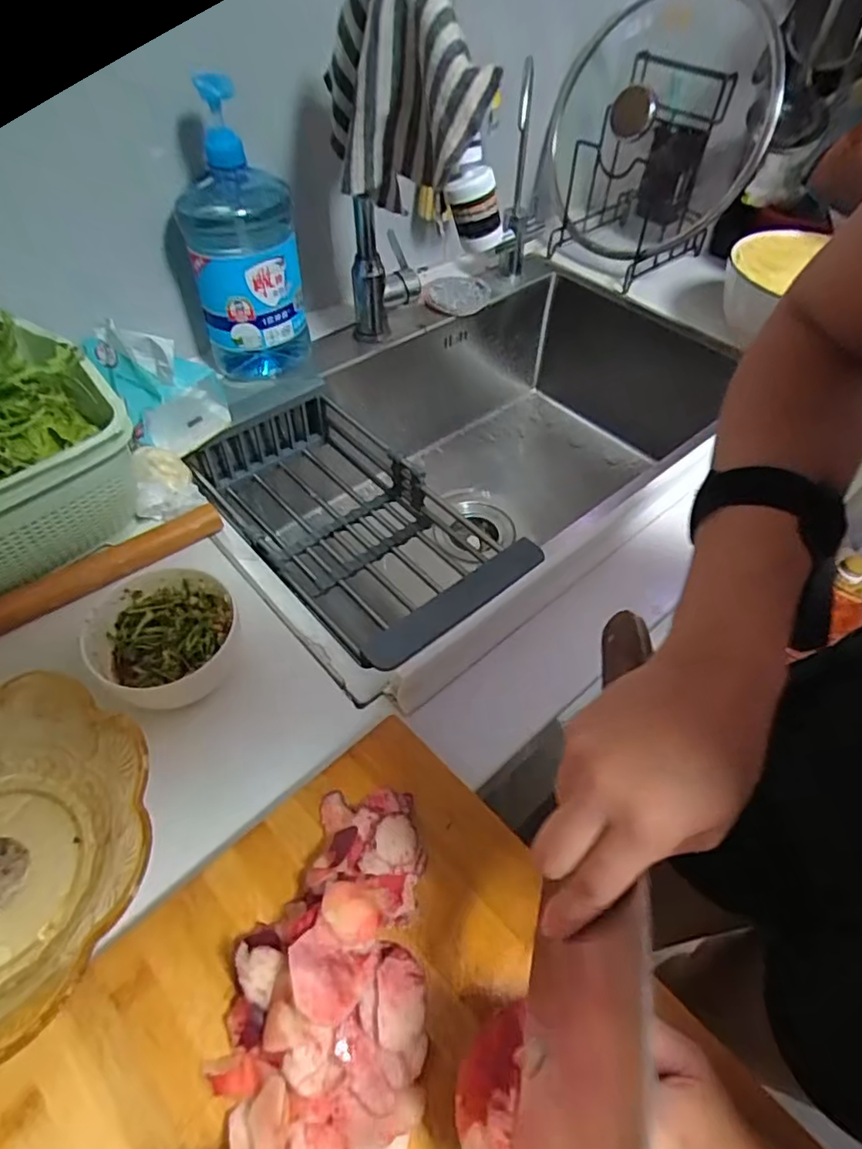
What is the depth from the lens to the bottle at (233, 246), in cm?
64.8
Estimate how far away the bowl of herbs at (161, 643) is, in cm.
46.5
